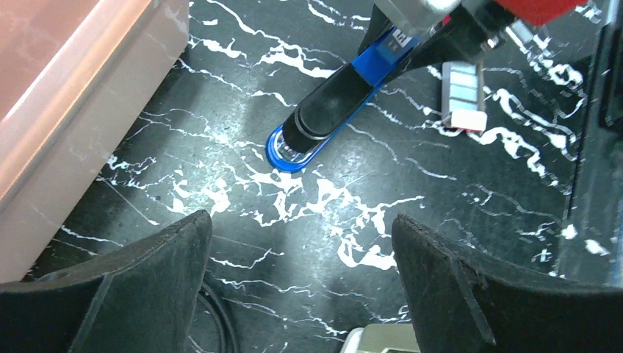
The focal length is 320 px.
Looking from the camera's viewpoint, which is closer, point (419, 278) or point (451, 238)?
point (419, 278)

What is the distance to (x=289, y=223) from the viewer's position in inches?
9.67

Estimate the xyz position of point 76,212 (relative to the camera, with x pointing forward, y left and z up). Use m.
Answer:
(0.212, 0.154, -0.022)

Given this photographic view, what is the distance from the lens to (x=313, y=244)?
0.813 feet

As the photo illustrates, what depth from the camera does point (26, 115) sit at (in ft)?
0.36

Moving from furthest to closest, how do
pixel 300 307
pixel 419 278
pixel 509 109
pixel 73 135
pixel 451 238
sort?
pixel 509 109
pixel 451 238
pixel 300 307
pixel 73 135
pixel 419 278

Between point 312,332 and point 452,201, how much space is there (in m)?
0.17

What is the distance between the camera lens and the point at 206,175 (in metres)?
0.23

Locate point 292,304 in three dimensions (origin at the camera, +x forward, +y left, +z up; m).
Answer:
(0.238, 0.010, -0.094)

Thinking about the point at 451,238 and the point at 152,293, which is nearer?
the point at 152,293

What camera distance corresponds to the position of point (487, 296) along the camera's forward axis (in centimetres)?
7.2

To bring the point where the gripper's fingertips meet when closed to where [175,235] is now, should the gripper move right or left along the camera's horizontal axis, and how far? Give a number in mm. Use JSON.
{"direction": "left", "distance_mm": 42}

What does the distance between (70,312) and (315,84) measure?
23.7 cm

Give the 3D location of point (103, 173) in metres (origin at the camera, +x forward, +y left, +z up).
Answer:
(0.219, 0.140, 0.004)

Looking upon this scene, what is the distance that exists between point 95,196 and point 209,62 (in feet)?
0.42

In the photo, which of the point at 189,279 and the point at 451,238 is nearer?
the point at 189,279

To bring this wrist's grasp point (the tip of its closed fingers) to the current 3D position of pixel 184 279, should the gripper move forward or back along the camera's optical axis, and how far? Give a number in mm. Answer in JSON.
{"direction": "back", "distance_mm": 32}

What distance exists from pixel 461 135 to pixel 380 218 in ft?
0.38

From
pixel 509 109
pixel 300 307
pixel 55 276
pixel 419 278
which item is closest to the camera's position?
pixel 55 276

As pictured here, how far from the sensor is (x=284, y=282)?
239 millimetres

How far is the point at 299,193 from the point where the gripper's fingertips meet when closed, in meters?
0.10

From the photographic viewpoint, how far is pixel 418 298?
115mm

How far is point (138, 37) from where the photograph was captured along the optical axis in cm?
15.2

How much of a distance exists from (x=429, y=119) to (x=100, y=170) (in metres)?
0.27

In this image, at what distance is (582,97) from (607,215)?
0.13 metres

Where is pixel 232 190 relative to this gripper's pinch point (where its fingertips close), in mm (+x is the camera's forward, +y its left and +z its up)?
(89, 52, 9)

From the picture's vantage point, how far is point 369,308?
0.826 feet
